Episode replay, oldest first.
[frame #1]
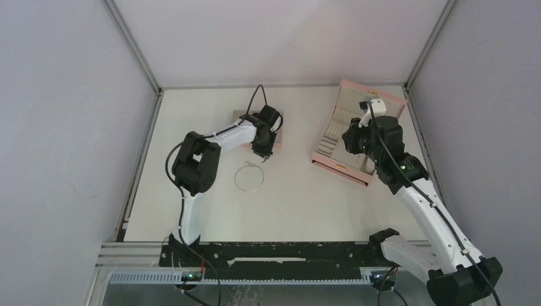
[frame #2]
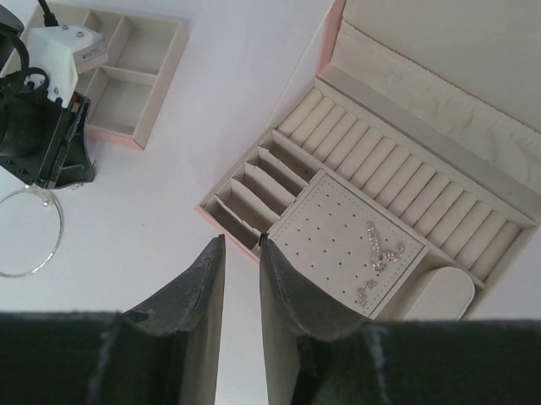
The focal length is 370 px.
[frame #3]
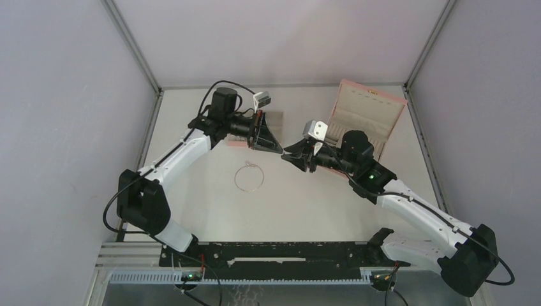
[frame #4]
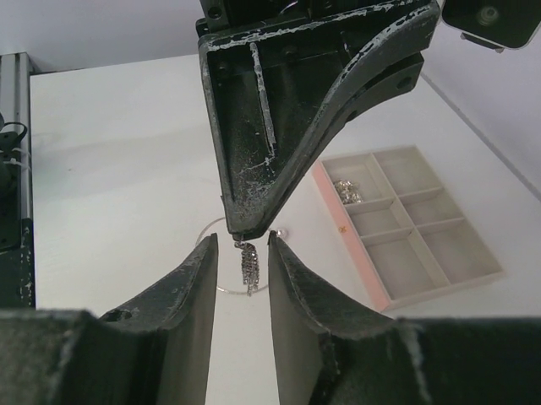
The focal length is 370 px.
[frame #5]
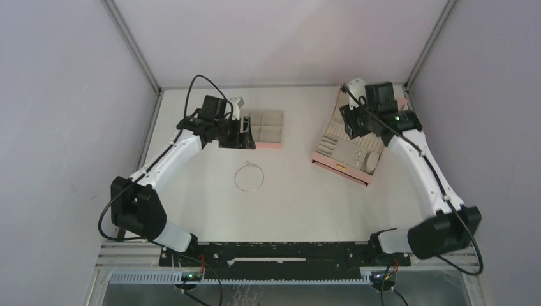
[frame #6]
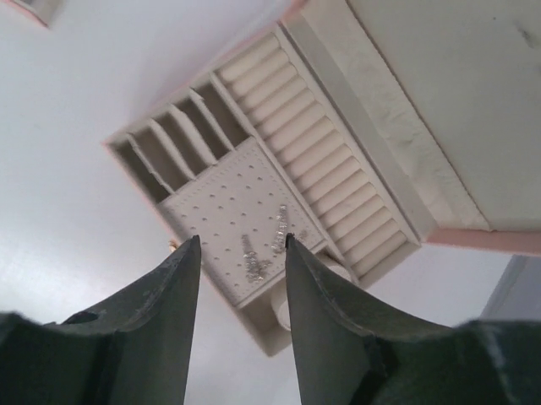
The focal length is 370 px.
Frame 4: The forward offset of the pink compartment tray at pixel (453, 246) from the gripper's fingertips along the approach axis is 175 millimeters.
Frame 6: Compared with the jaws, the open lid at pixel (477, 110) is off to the right.
